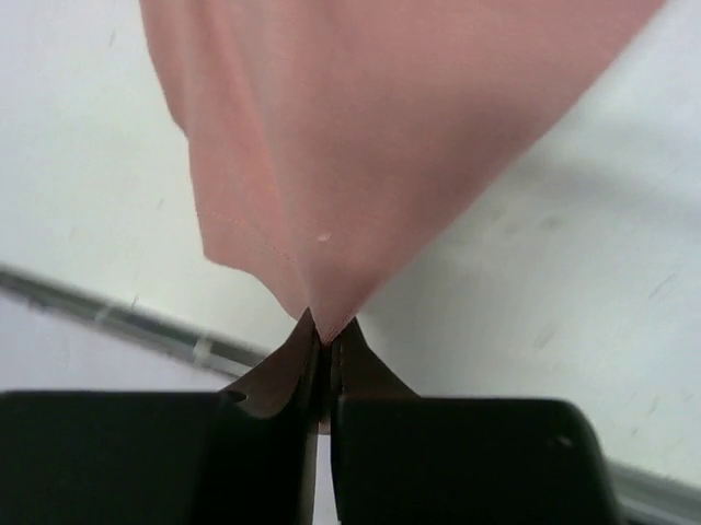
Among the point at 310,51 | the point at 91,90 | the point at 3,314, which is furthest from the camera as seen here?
the point at 3,314

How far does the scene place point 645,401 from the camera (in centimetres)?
18.6

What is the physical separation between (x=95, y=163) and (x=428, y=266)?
15.9 centimetres

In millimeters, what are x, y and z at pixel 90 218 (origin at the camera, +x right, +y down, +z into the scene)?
(-129, -25, 211)

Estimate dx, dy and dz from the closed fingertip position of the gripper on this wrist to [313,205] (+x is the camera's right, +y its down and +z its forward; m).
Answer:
(-0.009, -0.042, 0.024)

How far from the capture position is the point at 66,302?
240 millimetres

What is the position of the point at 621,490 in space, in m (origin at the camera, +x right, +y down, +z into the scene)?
(0.134, 0.110, 0.210)

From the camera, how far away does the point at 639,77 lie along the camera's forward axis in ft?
0.446

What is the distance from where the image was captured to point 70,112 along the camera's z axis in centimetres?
18.7

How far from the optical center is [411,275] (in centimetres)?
18.5

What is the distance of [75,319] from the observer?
0.241m

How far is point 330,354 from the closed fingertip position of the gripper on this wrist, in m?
0.049

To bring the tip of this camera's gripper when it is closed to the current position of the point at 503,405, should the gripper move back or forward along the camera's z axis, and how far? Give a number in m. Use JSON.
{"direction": "back", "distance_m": 0.116}

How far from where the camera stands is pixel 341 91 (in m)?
0.157

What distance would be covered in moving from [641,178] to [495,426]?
6.04 inches

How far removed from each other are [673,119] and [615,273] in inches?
2.25

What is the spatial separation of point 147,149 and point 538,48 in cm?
15.9

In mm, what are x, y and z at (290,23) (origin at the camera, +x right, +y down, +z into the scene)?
(-21, -85, 147)

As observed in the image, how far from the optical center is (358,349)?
0.103 metres

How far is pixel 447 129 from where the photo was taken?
0.516 ft

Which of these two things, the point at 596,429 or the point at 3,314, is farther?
the point at 3,314

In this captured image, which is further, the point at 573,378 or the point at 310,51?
the point at 573,378

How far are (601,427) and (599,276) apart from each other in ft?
0.260

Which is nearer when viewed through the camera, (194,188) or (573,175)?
(573,175)

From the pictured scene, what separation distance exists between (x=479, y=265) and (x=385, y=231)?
0.041 metres

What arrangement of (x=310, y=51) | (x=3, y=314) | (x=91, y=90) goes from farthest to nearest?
(x=3, y=314), (x=91, y=90), (x=310, y=51)

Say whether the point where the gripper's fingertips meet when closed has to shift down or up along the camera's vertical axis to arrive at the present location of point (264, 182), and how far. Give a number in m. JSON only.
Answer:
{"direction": "up", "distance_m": 0.052}
